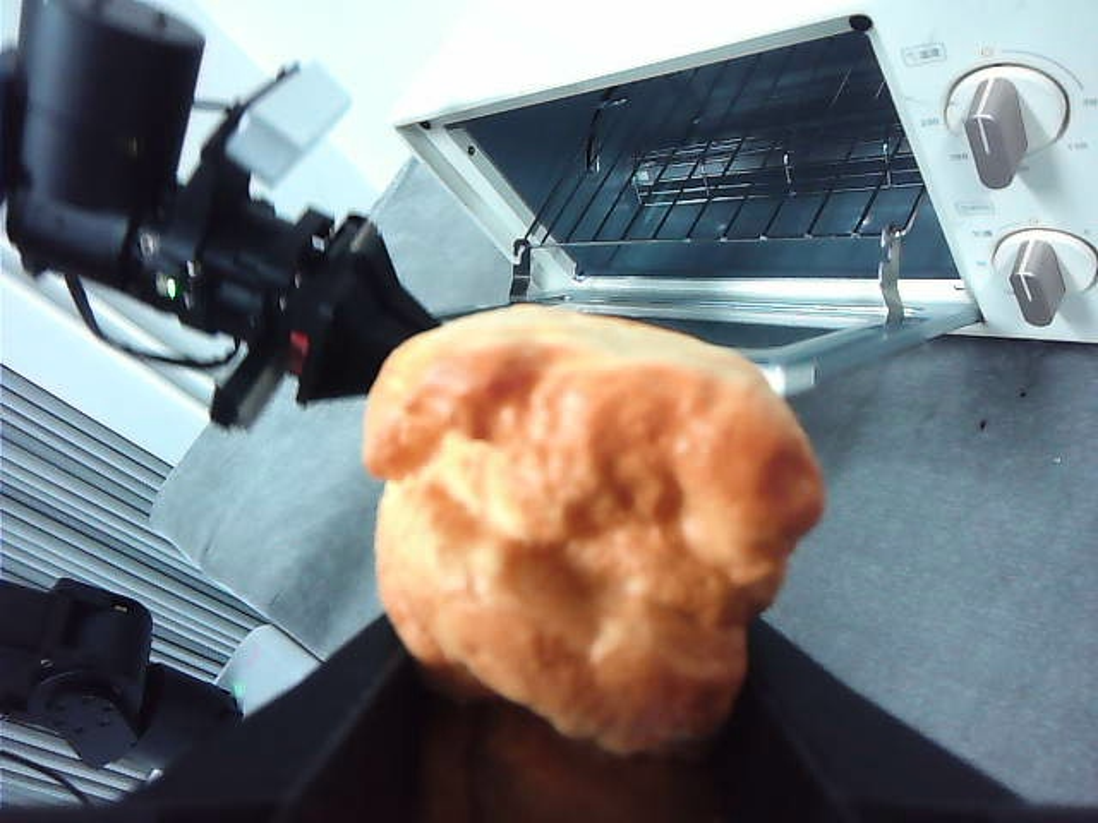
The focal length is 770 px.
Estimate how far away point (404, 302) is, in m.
0.363
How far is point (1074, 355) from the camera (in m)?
0.350
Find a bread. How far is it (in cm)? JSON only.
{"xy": [584, 513], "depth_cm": 7.6}
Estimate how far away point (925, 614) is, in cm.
32.6
